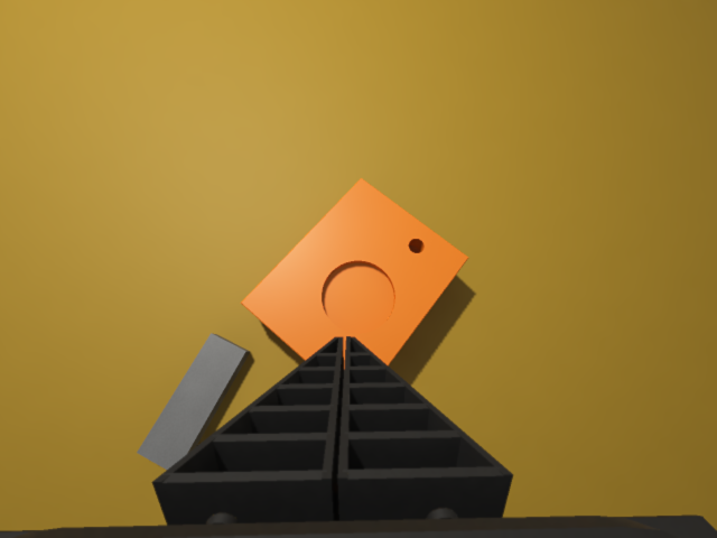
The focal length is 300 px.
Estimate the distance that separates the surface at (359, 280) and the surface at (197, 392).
10.6 cm
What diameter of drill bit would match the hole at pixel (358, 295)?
4.0 cm
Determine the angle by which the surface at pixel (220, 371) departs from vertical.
90 degrees
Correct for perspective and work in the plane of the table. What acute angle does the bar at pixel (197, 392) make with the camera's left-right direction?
64 degrees
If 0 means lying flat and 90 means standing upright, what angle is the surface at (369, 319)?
0 degrees
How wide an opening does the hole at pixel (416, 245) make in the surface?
0.9 cm
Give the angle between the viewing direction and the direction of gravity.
17 degrees
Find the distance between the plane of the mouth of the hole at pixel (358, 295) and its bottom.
0.4 cm
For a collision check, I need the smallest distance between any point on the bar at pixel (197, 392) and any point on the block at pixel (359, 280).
1.9 cm
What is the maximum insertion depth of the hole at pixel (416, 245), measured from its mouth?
1.1 cm
